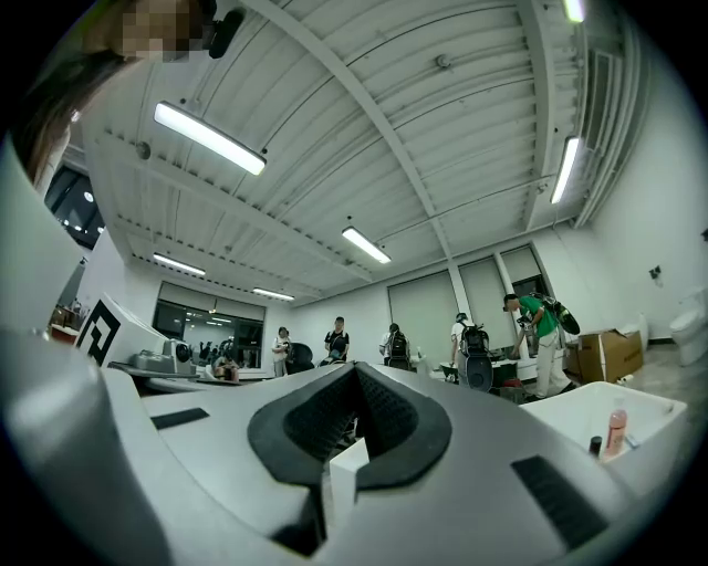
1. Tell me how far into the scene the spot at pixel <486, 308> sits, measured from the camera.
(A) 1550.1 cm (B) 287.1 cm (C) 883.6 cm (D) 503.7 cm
B
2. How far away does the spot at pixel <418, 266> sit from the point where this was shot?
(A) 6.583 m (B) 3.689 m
B
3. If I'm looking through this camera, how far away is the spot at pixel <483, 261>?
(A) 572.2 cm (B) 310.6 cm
B
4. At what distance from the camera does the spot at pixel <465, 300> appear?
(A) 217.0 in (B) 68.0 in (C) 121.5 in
C
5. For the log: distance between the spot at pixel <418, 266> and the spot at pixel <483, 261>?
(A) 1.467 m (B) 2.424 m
A
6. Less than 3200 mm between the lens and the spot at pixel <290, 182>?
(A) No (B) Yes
B
